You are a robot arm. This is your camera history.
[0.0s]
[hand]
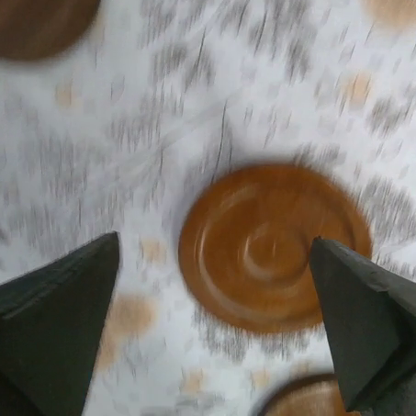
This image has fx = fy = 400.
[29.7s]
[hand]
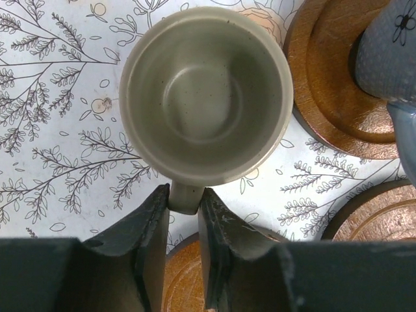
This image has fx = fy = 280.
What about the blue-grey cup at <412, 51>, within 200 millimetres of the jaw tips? Yes.
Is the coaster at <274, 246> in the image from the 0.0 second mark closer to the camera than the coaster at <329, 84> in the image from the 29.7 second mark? No.
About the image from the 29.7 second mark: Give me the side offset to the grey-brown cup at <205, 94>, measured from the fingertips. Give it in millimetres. Right: 10 millimetres.
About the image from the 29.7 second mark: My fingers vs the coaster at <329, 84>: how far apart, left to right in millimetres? Right: 79 millimetres.
